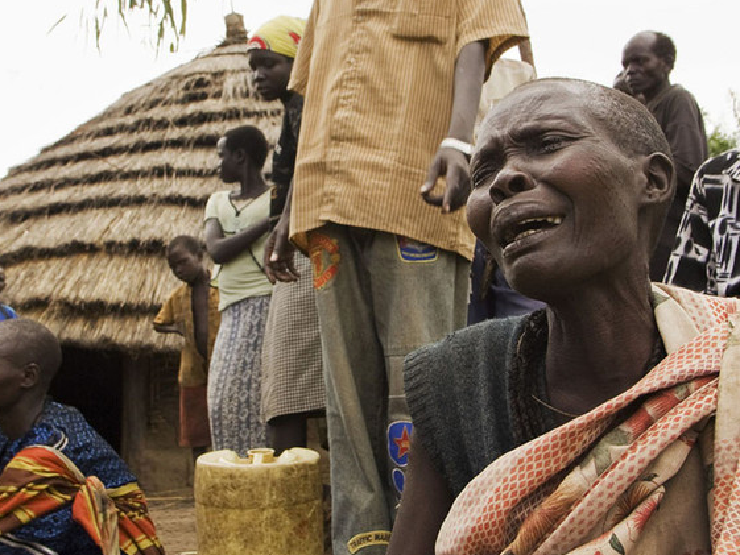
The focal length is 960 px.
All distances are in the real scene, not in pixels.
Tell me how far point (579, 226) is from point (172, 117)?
27.7 ft

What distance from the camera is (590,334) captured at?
4.53 feet

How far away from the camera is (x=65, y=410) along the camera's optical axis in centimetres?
312

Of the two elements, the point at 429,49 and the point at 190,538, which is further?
the point at 190,538

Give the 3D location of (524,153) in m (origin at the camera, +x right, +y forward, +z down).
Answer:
(0.22, 1.37, -0.18)

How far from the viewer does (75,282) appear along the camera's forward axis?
7.78 meters

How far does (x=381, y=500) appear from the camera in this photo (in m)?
2.72

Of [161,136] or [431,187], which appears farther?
[161,136]

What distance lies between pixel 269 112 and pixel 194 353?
12.8 ft

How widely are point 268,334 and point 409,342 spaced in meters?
0.85

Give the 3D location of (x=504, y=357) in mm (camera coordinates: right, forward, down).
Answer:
(198, 1421, 119)

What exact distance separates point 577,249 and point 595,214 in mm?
55

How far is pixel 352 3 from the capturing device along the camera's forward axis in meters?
2.91

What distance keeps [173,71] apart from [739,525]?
32.9ft

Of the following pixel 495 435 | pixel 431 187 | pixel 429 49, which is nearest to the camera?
pixel 495 435

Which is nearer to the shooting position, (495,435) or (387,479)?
(495,435)

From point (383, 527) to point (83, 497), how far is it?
896 millimetres

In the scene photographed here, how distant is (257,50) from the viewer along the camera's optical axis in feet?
11.7

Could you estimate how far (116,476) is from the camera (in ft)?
10.00

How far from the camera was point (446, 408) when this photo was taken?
1.41m

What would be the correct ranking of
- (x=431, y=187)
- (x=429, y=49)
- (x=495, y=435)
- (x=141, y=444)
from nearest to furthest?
(x=495, y=435), (x=431, y=187), (x=429, y=49), (x=141, y=444)

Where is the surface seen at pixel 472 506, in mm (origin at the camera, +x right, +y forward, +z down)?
(132, 1229, 294)

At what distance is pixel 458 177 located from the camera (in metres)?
2.40
